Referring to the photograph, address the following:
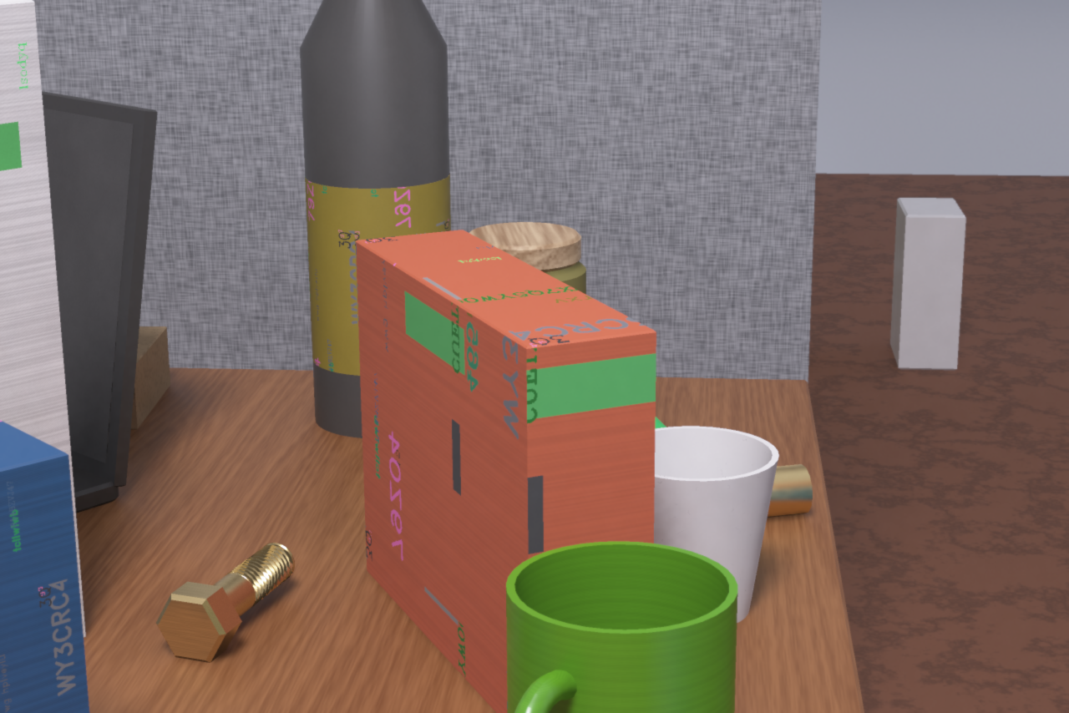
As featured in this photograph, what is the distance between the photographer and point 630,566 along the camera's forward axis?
68.4 centimetres

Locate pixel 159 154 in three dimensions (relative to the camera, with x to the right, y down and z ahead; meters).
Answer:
(-0.284, -0.153, 1.413)

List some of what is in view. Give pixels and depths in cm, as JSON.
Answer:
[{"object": "box", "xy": [492, 432], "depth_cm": 75.4}]

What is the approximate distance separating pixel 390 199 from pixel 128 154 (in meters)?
0.16

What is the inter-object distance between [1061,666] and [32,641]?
1.87 metres

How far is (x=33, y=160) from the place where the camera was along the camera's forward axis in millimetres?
797

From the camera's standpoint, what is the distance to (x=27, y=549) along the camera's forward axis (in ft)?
1.98

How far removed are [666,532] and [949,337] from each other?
8.868 feet

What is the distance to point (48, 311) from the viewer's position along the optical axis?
2.680 ft

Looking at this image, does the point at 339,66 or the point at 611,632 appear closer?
the point at 611,632

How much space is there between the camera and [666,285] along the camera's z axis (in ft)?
4.62

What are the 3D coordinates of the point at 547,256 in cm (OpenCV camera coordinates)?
(0.7, -5.3, 98.3)

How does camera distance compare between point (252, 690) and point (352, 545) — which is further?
point (352, 545)

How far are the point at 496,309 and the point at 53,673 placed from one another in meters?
0.24

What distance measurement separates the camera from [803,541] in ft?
3.19

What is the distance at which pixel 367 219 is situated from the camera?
3.608 ft

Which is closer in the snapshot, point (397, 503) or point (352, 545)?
point (397, 503)

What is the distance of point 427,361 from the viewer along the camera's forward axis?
2.677 ft
